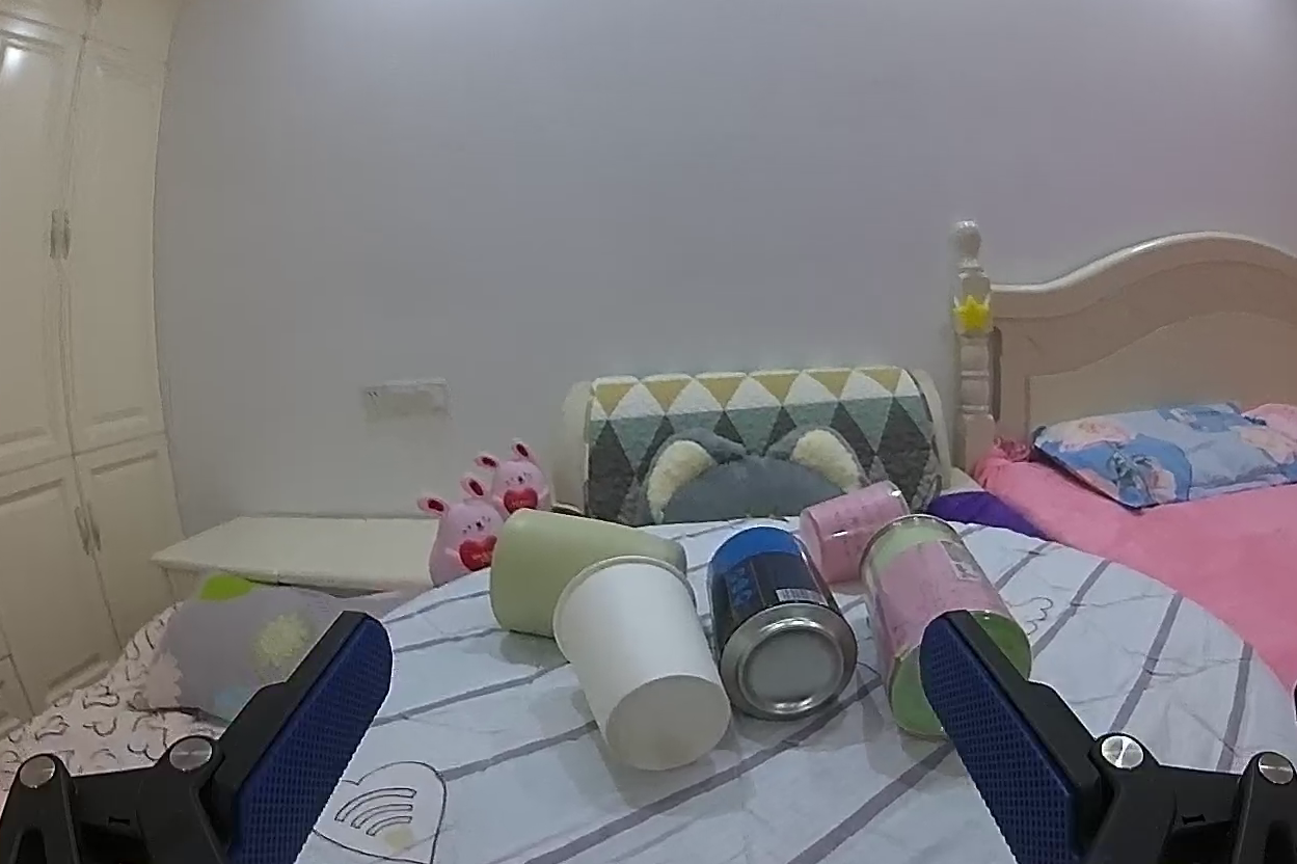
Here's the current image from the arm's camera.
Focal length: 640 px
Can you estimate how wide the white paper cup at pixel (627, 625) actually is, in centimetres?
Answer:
6 centimetres
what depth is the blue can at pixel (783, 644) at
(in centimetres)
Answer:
27 centimetres
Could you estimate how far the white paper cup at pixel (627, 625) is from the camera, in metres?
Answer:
0.26 metres
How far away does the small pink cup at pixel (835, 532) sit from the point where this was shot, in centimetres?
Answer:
41 centimetres
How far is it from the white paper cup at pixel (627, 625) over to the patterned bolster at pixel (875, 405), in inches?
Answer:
39 inches
